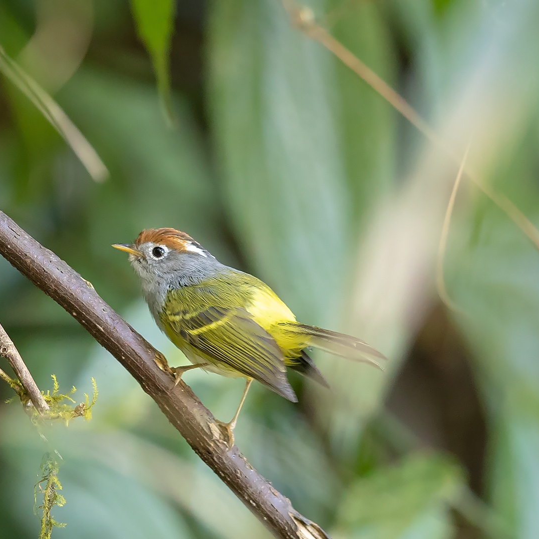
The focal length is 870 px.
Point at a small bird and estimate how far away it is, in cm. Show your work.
Location: (228, 317)
Edges: (113, 245), (381, 367)
Span in the image = √((381 - 113)² + (367 - 245)²) = 294 px
True span ≈ 9.0 cm
Distance = focal length × true span / span in the image = 870 × 9.0 / 294 = 26.6 cm
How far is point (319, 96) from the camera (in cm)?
33.8
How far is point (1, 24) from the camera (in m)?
0.39
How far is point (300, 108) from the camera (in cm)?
33.6
